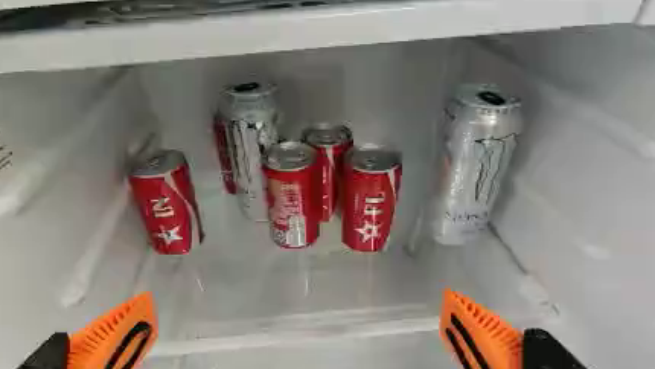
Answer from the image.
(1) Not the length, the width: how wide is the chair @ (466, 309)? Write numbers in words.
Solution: not visible
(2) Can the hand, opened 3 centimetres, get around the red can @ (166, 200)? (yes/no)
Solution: no
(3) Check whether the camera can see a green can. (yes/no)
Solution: no
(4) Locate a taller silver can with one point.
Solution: (472, 165)
